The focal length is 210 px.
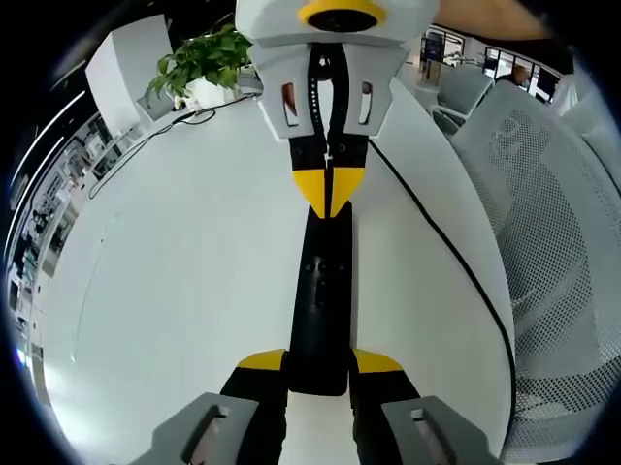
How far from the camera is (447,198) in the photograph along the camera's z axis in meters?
0.189

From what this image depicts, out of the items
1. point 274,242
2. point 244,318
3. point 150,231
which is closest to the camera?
point 244,318

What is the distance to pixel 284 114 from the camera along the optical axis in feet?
0.310

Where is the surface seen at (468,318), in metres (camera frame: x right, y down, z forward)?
(0.117, 0.056, 0.127)

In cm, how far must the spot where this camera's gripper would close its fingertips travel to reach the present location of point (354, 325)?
2.9

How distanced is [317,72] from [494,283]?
21.4 centimetres

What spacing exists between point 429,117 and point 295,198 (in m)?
0.328

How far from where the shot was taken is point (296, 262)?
165 mm

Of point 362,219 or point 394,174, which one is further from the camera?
point 394,174

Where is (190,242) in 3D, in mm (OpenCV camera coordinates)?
(-139, -6, 187)

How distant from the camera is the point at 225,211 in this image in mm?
203

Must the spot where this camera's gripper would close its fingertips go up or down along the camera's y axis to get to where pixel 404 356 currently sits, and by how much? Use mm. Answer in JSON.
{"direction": "down", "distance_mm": 25}

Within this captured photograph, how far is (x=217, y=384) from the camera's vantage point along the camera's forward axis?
11.7 cm

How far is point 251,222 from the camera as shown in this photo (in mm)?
191

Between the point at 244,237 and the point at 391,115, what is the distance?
0.325 metres

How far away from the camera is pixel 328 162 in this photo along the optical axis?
4.92 inches

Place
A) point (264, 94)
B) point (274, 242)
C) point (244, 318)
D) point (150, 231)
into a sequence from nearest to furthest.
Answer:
point (264, 94) < point (244, 318) < point (274, 242) < point (150, 231)

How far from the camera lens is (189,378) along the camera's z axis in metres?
0.118

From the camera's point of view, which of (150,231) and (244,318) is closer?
(244,318)

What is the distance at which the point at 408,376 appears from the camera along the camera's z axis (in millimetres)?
113

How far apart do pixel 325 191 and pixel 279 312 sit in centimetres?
9.3

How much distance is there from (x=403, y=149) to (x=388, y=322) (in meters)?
0.220

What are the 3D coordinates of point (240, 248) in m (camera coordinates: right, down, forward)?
(-0.074, 0.000, 0.177)

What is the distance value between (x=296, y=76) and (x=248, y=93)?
0.558 metres

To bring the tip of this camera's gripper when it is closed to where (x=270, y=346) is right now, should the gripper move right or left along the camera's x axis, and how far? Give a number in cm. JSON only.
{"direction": "left", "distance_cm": 3.4}

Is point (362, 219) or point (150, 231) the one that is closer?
point (362, 219)

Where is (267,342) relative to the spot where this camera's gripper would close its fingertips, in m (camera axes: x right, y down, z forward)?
(-0.037, 0.017, 0.009)
